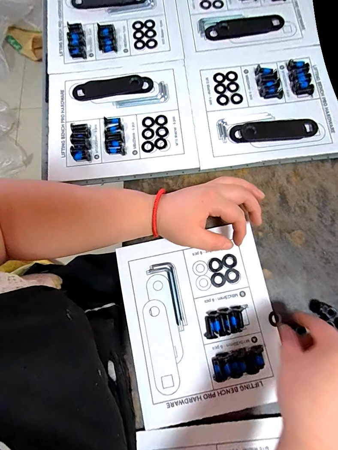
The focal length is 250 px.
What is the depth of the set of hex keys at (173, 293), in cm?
32.7
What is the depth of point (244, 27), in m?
0.406
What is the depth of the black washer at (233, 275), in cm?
33.3
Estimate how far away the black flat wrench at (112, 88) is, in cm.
39.5
